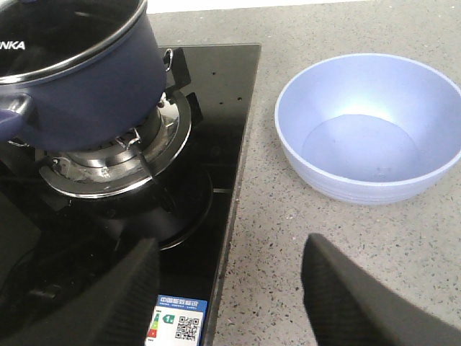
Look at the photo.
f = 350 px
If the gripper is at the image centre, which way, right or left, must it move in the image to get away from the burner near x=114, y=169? right
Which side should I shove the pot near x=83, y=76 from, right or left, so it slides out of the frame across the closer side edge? right
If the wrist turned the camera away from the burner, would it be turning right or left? right
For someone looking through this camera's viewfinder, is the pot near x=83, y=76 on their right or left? left
